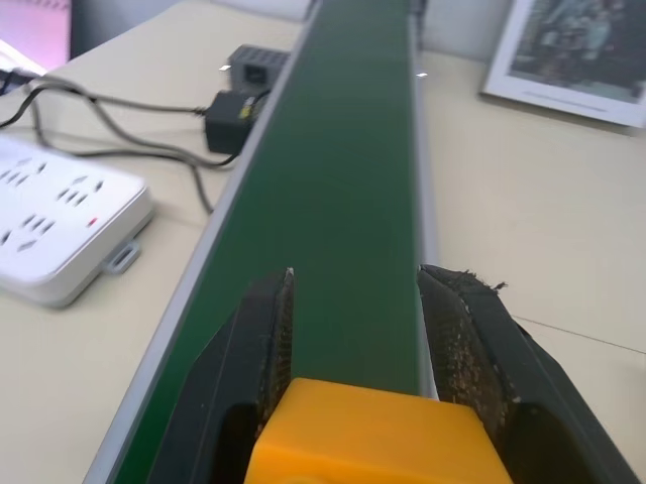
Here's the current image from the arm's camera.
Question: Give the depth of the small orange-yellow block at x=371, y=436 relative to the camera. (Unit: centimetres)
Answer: about 5.9cm

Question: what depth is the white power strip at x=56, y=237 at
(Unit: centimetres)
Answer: about 22.4cm

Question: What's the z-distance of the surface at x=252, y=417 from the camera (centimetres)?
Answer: about 5.8cm

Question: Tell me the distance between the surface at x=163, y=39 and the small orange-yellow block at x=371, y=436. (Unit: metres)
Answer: about 0.562m

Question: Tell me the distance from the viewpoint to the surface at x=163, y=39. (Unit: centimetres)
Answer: about 49.7cm

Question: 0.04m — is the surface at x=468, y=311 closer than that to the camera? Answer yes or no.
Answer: no

